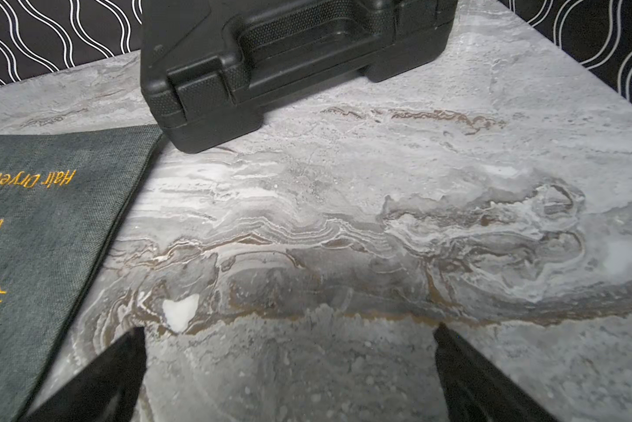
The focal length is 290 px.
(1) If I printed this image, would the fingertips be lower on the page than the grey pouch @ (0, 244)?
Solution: yes
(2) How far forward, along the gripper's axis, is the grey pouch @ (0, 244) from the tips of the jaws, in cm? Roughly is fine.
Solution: 11
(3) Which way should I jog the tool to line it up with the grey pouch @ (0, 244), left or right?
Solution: left
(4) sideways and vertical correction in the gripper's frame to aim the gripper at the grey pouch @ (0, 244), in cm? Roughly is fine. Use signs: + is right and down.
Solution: (-21, 4)
